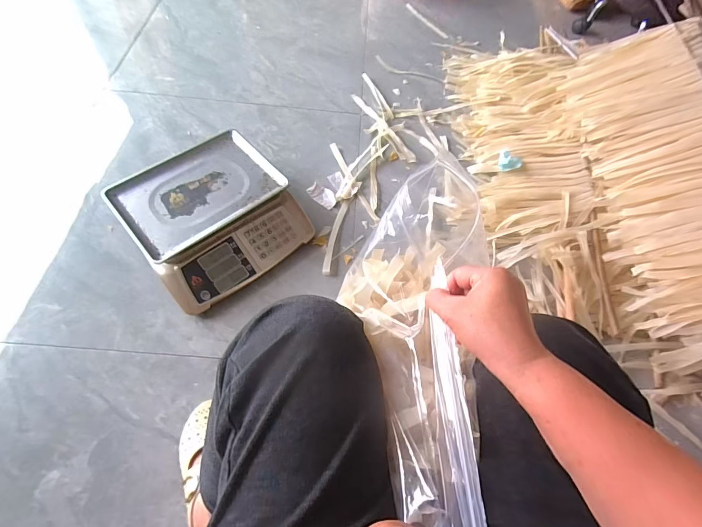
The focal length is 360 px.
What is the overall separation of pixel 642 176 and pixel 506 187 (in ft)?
0.991

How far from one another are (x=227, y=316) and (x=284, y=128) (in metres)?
0.613

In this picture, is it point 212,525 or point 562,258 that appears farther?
point 562,258

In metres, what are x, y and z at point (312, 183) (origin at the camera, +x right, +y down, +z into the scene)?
(-0.105, -0.217, 0.985)

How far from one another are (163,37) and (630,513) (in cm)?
167.6

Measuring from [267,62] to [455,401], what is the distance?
1.291 meters

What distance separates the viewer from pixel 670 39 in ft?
3.349

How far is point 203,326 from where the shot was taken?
0.779m

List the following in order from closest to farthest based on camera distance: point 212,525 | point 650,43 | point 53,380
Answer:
point 212,525, point 53,380, point 650,43

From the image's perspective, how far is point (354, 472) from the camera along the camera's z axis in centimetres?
32.0

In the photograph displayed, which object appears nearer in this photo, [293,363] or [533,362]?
[533,362]

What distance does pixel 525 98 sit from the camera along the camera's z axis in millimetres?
1141

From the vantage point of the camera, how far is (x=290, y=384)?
1.095 feet

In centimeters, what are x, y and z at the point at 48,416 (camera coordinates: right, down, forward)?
(-55.7, 28.2, 67.2)

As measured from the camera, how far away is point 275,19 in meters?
1.412

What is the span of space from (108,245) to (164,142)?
1.175 feet

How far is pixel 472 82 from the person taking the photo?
123.3cm

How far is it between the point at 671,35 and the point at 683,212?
1.993 feet

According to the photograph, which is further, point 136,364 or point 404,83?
point 404,83

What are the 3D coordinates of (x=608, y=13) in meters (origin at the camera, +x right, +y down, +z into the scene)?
(1.063, -1.033, 1.505)

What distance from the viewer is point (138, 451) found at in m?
0.650

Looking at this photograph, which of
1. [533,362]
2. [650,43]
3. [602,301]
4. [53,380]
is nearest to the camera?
[533,362]

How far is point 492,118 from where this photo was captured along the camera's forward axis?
1.148 meters
